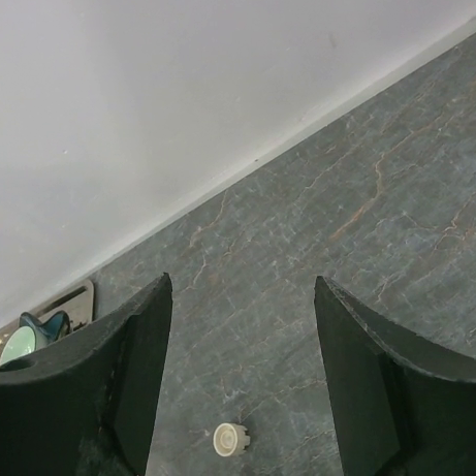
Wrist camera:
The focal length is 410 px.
1. To pick up the white cap, how wide is it across (mm)? Return JSON.
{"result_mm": 40}
2. Let me know the depth of the white cap. Answer in mm. Return JSON.
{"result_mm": 434}
